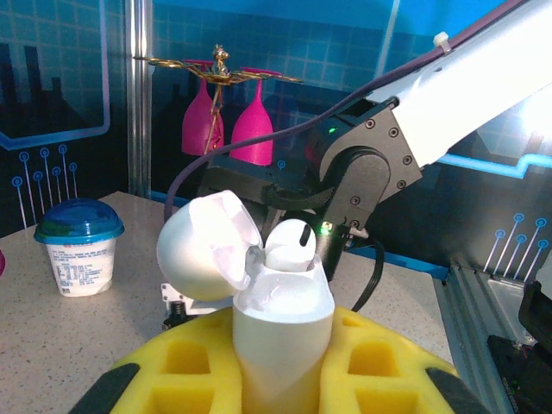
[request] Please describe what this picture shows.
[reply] A yellow gripper holds a white object with an open rounded lid above a speckled countertop, with a robotic arm, a blue-lidded tub and pink stemmed glasses hanging from a metal rack in the background.
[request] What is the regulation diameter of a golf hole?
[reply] 4.25 inches (108 millimetres).
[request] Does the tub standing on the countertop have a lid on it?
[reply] Yes, it does.
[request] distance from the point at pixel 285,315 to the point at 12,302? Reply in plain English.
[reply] About 19.6 inches apart.
